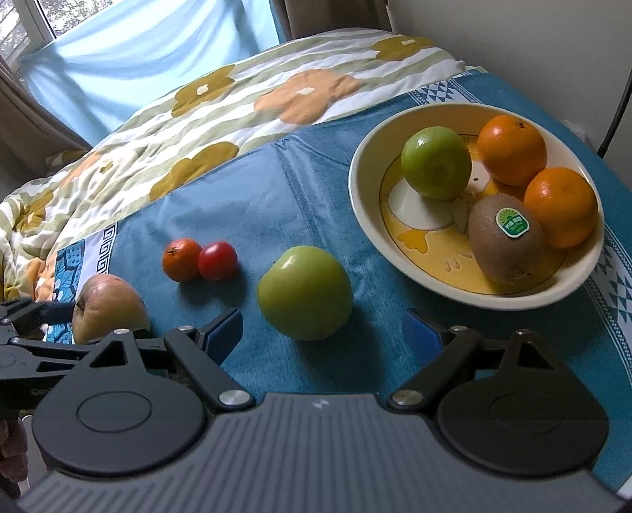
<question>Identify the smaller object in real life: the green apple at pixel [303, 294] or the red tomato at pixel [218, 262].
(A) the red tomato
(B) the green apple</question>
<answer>A</answer>
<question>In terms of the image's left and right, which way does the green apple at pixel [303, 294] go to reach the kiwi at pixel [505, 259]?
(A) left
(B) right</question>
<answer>B</answer>
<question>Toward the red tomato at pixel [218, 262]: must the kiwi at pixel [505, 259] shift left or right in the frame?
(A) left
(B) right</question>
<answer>A</answer>
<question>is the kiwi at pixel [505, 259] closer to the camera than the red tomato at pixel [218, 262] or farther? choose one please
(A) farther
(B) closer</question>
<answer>B</answer>
